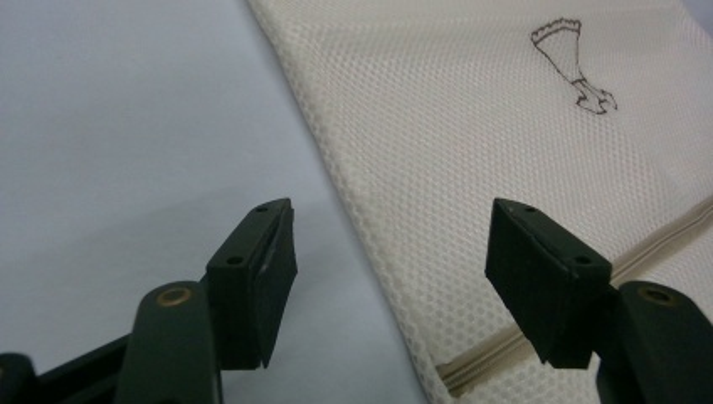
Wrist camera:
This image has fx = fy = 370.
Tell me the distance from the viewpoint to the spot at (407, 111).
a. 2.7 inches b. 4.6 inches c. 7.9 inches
c

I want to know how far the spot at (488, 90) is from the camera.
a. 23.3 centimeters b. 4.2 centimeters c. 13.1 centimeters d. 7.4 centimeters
a

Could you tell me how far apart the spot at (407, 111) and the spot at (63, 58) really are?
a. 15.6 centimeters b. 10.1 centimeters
a

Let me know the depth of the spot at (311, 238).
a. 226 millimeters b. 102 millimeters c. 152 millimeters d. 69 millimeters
c

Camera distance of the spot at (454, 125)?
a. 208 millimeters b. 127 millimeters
a

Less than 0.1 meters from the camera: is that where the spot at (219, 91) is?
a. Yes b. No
b

